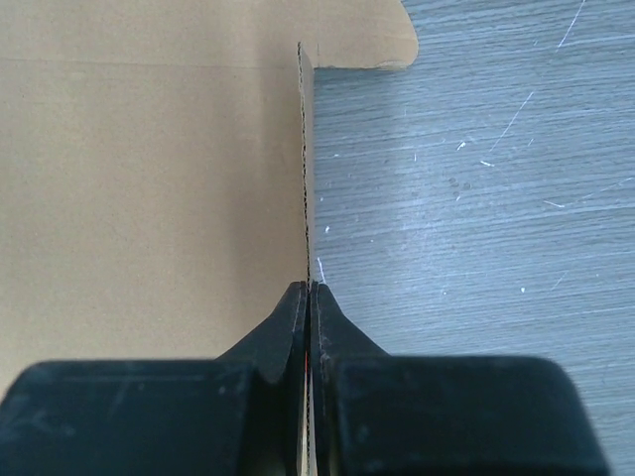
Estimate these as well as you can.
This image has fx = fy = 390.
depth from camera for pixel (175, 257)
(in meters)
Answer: Somewhere near 0.222 m.
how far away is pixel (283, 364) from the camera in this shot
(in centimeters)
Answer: Maybe 7.4 cm.
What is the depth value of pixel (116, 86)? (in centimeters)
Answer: Estimated at 20.0 cm.
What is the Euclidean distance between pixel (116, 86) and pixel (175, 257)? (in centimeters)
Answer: It comes to 9.5 cm.
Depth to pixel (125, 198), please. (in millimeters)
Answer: Approximately 214 mm.
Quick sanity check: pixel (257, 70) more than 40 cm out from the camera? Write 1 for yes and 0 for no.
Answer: 0
